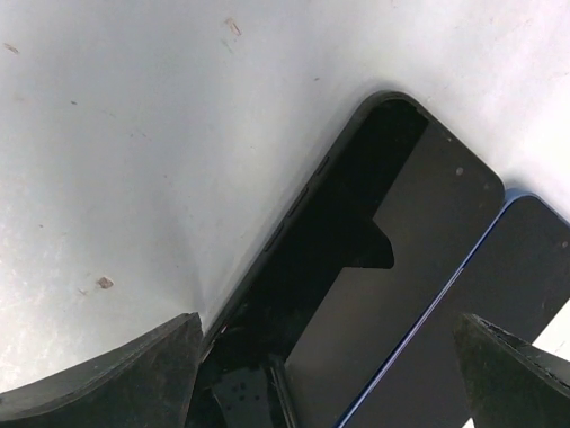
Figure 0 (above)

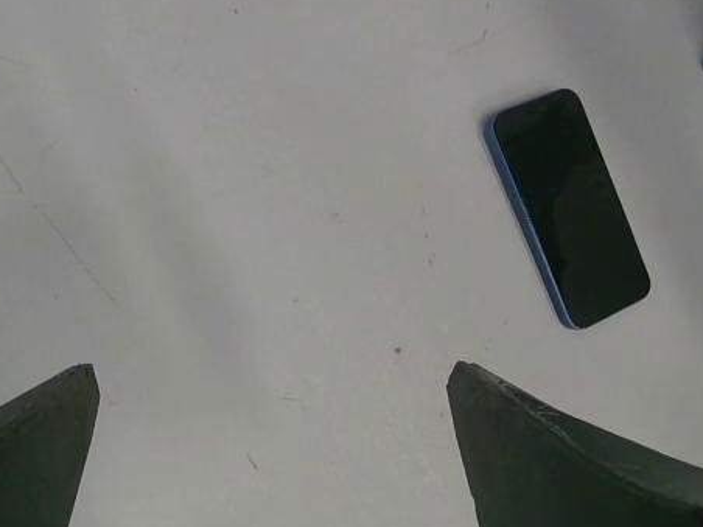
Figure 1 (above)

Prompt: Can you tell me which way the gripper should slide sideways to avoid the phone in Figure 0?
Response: left

